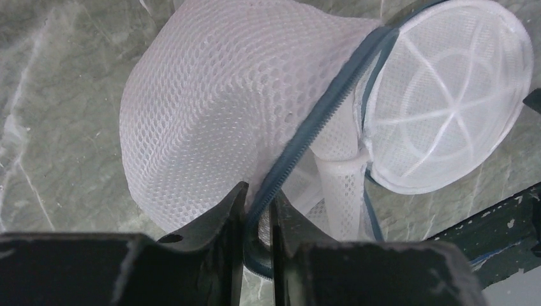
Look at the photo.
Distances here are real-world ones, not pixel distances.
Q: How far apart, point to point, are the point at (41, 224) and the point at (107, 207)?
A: 49 millimetres
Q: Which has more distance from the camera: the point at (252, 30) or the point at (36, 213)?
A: the point at (36, 213)
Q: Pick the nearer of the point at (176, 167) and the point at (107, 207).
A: the point at (176, 167)
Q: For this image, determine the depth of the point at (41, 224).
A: 204 millimetres
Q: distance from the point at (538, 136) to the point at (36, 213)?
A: 447 millimetres
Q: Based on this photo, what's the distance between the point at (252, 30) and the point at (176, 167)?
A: 79 millimetres
